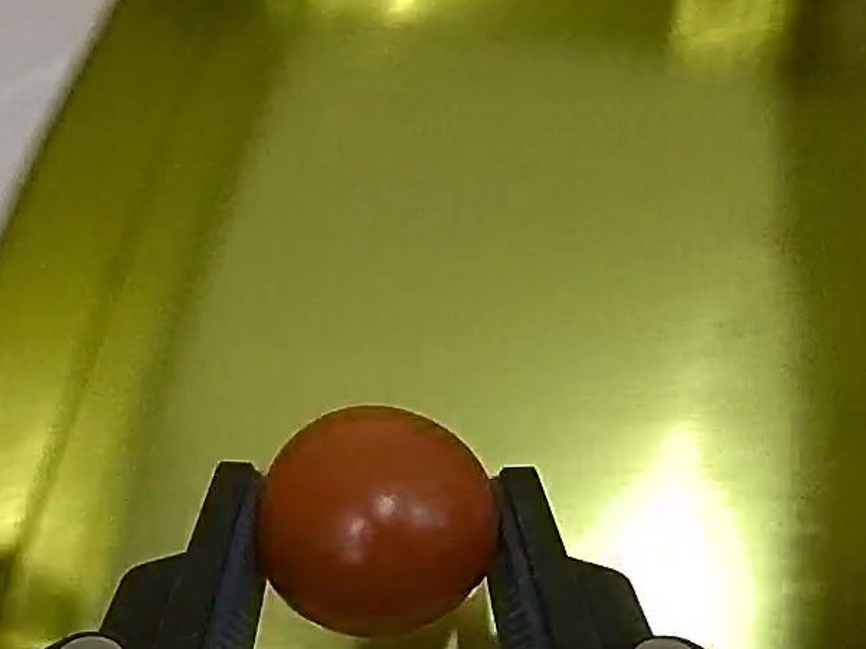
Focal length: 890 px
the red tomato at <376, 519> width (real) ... 3.0 cm
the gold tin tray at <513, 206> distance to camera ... 21.2 cm
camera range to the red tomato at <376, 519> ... 10.1 cm
